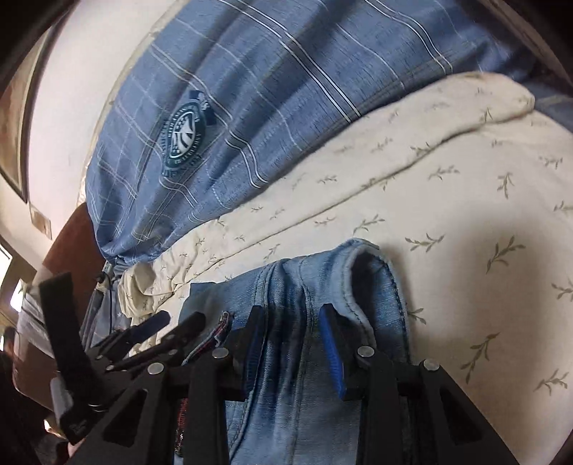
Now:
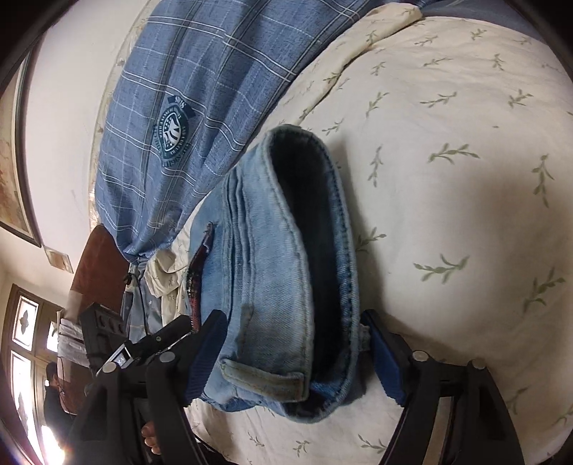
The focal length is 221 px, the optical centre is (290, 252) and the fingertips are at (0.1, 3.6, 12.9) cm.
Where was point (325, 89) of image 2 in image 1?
[409, 161]
